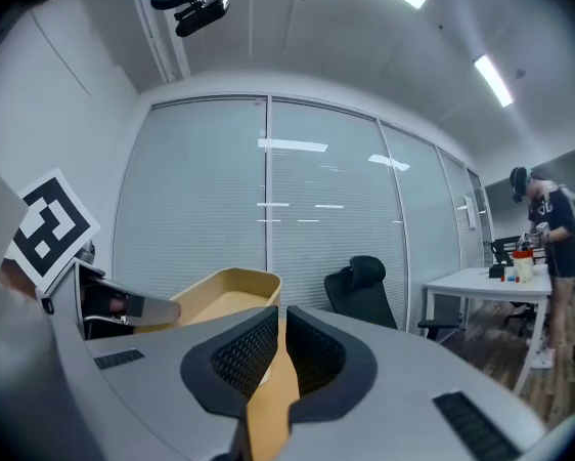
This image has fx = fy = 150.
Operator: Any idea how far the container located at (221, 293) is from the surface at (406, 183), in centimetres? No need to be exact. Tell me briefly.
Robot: Close to 161 cm.
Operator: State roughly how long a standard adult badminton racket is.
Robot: A standard badminton racket is about 67 centimetres long.
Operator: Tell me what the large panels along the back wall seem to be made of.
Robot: They seem to be made of glass, with blinds behind them.
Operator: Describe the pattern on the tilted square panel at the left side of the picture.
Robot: It has a blocky black and white pattern with a white border, like a fiducial marker.
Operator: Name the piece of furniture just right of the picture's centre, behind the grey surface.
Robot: A black office chair
